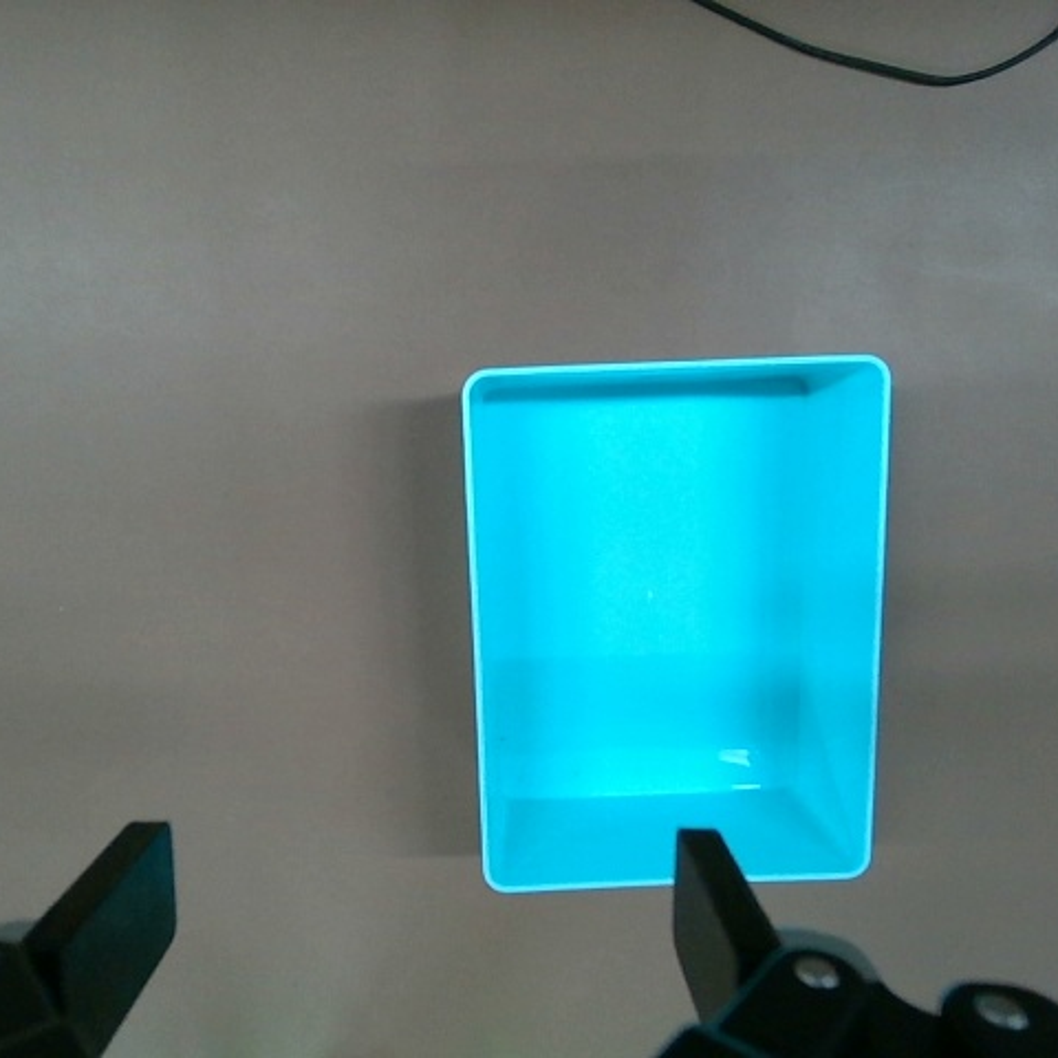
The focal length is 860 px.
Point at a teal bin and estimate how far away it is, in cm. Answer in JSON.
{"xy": [675, 519], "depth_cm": 59.1}
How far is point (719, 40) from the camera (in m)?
0.54
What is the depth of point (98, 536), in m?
0.59
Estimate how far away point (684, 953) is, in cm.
13.9
